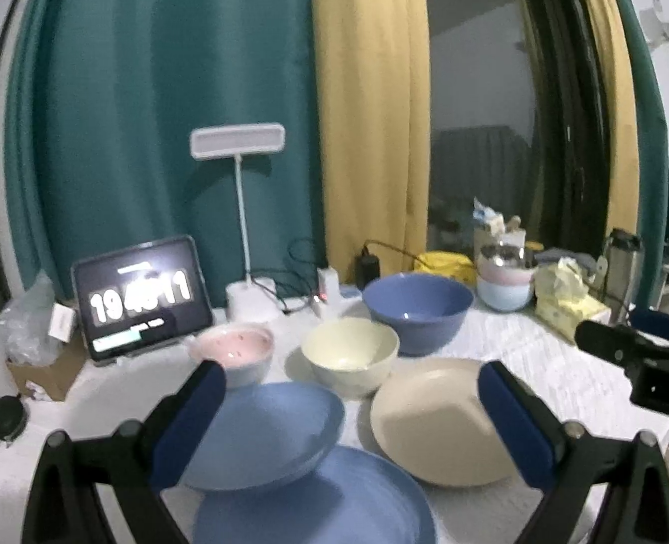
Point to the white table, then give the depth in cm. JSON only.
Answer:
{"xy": [527, 350], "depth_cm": 39.1}

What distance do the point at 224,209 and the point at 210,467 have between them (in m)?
0.424

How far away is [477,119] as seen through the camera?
993mm

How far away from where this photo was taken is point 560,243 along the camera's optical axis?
1003 mm

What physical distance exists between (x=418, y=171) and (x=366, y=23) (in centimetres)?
31.4

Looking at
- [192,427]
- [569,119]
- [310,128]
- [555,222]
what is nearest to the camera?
[192,427]

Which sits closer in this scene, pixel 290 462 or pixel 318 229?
pixel 290 462

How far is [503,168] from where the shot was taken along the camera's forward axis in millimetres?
1133

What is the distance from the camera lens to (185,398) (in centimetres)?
8.3

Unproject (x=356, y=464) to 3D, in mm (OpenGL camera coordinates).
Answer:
(19, -179, -245)

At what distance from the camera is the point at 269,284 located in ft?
1.835

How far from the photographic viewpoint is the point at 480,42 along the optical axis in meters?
0.877

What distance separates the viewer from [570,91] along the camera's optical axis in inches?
30.27

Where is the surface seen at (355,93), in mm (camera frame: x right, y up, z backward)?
(34, 315, -478)

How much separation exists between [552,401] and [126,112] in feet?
2.681

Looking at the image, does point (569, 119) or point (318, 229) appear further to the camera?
point (569, 119)

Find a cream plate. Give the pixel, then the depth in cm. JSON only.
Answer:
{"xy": [432, 421], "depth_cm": 30.5}

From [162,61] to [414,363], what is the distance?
67.4cm

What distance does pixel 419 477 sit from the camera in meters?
0.222
